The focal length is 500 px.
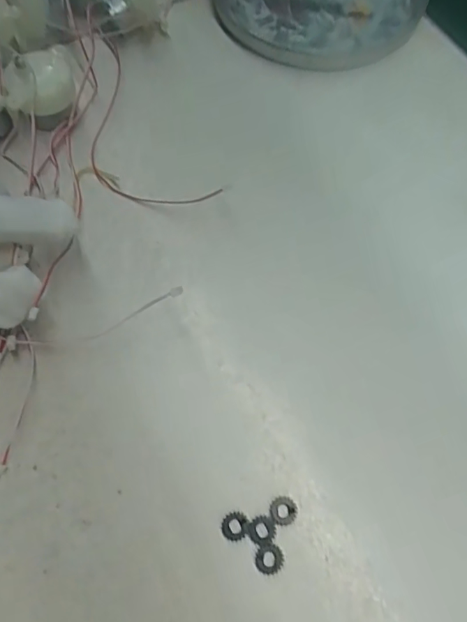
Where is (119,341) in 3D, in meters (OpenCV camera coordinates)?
(-0.051, 0.014, 0.224)

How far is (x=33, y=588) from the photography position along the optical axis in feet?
0.59

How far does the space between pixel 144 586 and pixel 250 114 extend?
0.25 meters

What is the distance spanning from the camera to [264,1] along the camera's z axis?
32.2 centimetres

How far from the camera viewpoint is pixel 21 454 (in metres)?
0.20

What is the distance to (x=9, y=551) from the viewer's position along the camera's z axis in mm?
186

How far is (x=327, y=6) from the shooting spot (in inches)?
12.57

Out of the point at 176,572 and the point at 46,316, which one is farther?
the point at 46,316

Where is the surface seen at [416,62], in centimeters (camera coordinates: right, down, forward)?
(10.6, -14.4, 28.7)

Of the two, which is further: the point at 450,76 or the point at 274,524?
the point at 450,76

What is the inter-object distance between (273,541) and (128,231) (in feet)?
0.51

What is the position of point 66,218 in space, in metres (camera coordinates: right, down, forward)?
(-0.070, -0.039, 0.214)

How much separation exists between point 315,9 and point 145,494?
0.994 feet

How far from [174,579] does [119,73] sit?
25.5cm

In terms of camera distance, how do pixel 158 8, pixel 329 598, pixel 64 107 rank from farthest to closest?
1. pixel 158 8
2. pixel 64 107
3. pixel 329 598

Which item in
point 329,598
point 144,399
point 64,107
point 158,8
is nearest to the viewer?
point 329,598

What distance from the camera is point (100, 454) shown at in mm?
203

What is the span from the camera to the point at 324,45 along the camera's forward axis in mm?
301

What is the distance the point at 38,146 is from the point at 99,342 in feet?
0.38

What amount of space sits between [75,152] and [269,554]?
0.698ft

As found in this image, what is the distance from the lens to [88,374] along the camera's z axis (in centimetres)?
21.8

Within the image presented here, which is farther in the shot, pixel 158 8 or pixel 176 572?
pixel 158 8

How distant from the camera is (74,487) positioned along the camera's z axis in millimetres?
197
